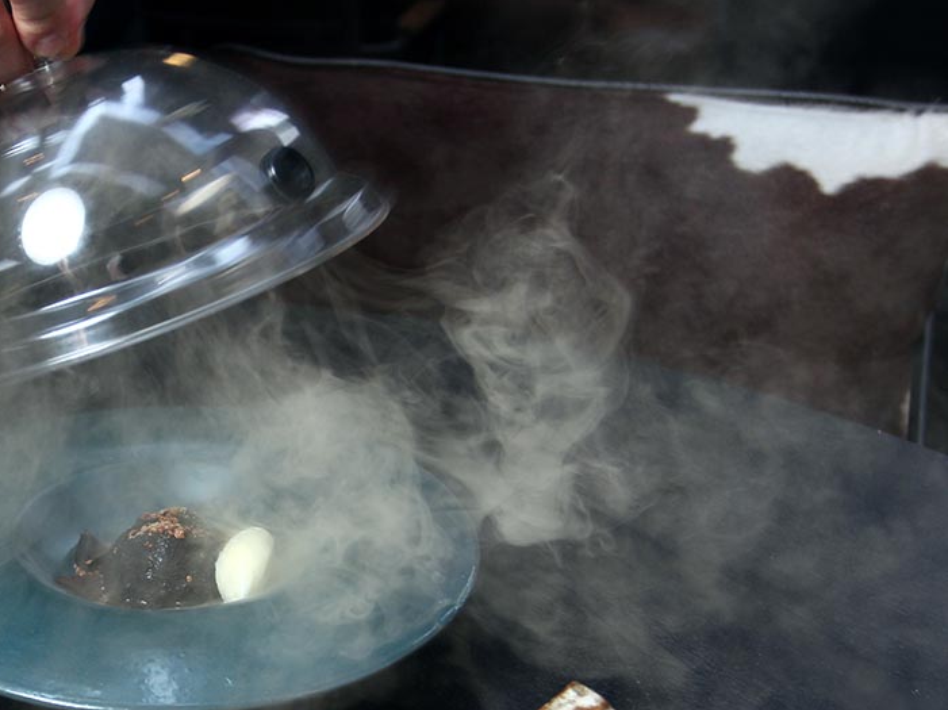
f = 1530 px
<question>teleop here, will the white quenelle of ice cream at x=244, y=563 fit between the pads at 4.8cm open?
a: Yes
b: No</question>
<answer>a: Yes</answer>
<question>Can u tell how long the dark dessert at x=149, y=564 is
a: 16.8cm
b: 10.7cm
c: 26.3cm
d: 6.8cm</question>
<answer>d: 6.8cm</answer>
<question>Camera-to-dark dessert at x=149, y=564 range?
a: 134.8cm
b: 290.1cm
c: 62.6cm
d: 624.4cm</question>
<answer>c: 62.6cm</answer>
